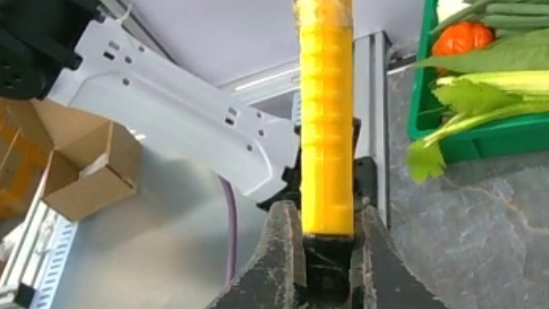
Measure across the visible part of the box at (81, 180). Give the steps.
Physical size ≈ 14.9 cm
Edge pixels: (47, 204), (137, 142)
Apparent size = √((137 − 47)² + (204 − 142)²) = 109 px
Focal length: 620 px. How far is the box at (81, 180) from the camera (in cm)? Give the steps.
Distance from the camera = focal length × physical size / apparent size = 620 × 14.9 / 109 = 84.8 cm
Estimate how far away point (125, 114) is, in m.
0.468
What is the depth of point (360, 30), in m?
0.835
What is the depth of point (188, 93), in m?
0.484
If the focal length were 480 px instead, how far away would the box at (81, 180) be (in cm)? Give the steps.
Distance from the camera = focal length × physical size / apparent size = 480 × 14.9 / 109 = 65.6 cm
